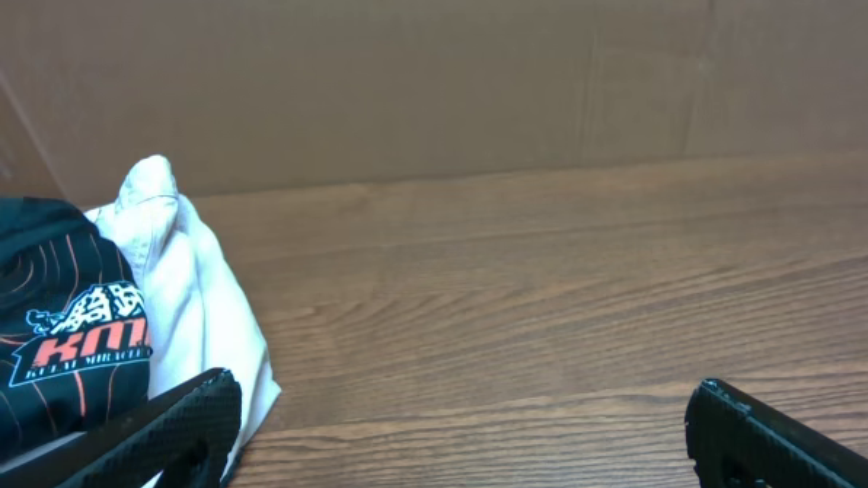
(1) How far away from the fingertips is the white garment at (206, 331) (millimeters)? No need to be exact.
Solution: 273 mm
(2) Which way should I jog the tool to line it up with the black cloth at (76, 351), left or right?
Solution: left
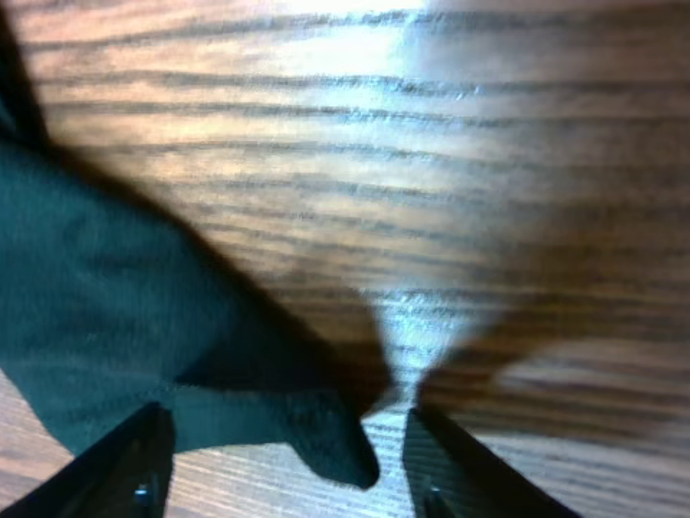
(3) How far away from the fingertips is the black cloth at (9, 265) (millimeters)? No need to be exact.
Solution: 85 mm
